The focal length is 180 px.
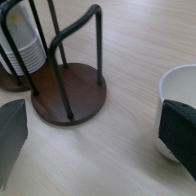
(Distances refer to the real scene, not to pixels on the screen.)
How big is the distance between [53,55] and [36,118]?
0.124 m

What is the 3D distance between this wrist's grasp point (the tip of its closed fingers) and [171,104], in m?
0.045

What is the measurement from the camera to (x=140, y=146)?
20.5 centimetres

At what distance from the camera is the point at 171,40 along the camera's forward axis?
0.313m

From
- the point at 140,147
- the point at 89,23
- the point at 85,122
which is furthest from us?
the point at 89,23

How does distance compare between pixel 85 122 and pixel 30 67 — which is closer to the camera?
pixel 85 122

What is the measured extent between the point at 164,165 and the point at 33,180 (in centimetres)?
13.9

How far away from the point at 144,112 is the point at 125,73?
71 mm

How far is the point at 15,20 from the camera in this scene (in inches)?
8.27

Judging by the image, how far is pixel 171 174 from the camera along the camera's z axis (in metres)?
0.186

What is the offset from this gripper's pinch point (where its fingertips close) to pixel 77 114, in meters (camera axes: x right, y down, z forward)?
(-0.021, 0.014, 0.108)

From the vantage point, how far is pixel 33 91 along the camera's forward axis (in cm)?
23.7

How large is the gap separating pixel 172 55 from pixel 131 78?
8.3 centimetres

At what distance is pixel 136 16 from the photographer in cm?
36.5

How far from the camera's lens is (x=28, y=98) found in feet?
0.829

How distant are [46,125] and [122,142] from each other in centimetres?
9.6

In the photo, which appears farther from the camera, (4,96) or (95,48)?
(95,48)

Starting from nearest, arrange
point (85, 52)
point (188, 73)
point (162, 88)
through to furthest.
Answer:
point (162, 88), point (188, 73), point (85, 52)

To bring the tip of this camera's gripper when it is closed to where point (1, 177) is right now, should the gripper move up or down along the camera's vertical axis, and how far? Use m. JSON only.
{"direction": "down", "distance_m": 0.025}

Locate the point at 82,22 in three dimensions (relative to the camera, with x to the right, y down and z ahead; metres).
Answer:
(-0.012, -0.059, 0.137)

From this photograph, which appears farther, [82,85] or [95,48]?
[95,48]

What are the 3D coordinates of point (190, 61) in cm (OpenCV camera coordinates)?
(13.7, -5.4, 28.1)

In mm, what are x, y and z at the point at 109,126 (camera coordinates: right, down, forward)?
(13, 35, 222)

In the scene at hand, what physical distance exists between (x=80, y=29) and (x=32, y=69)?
0.470 ft

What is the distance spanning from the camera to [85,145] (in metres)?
0.207

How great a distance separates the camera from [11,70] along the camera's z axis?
0.760 feet

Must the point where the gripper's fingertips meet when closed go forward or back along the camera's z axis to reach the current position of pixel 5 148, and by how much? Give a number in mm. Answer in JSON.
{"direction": "back", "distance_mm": 44}
